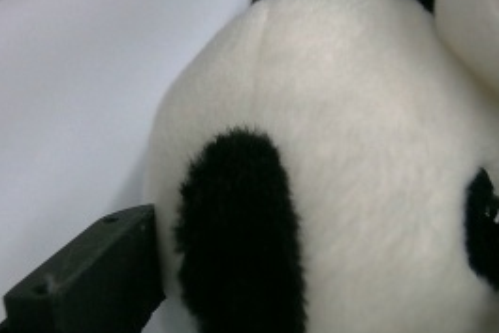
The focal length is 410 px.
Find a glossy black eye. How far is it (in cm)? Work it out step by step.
Location: (488, 211)
Edges: (489, 181), (489, 285)
Size in pixels = 285 - 181 = 104 px
Physical size: about 2.3 cm
Distance from the camera = focal length * physical size / size in pixels = 410 * 2.3 / 104 = 9.1 cm
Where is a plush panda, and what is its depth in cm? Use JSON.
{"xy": [375, 113], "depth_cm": 8.5}
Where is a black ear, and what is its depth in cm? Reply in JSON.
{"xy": [241, 279], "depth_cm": 8.6}
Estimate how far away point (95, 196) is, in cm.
18.1
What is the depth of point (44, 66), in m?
0.206
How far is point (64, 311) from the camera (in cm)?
6.1
